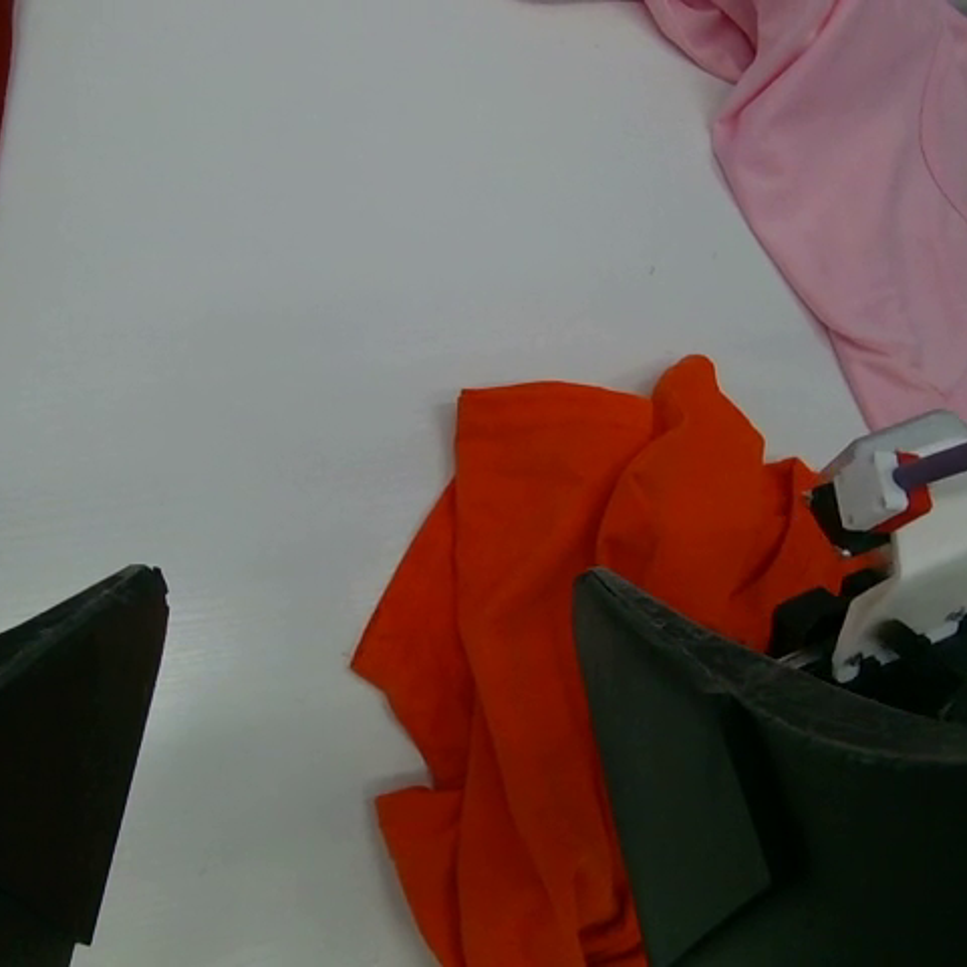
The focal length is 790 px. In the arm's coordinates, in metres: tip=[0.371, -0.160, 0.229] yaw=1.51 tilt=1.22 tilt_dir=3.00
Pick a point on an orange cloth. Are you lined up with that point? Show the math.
Orange cloth: at (657, 488)
Spot straight below the gripper: (283, 682)
Error right in the image ≈ 0.171 m
Error up in the image ≈ 0.091 m
Image right, in the arm's axes = (cos(yaw), sin(yaw)) = (cos(1.51), sin(1.51)) = (0.061, 0.998)
Image up, in the arm's axes = (-sin(yaw), cos(yaw)) = (-0.998, 0.061)
Move = error right × image right + error up × image up = 0.171 × (0.061, 0.998) + 0.091 × (-0.998, 0.061) = (-0.080, 0.176) m
Goal = tip + move = (0.371, -0.160) + (-0.080, 0.176) = (0.291, 0.016) m
Distance to move = √((-0.080)² + 0.176²) = 0.193 m
Lined up (within 0.02 m)? 0.193 ≥ 0.02, so no
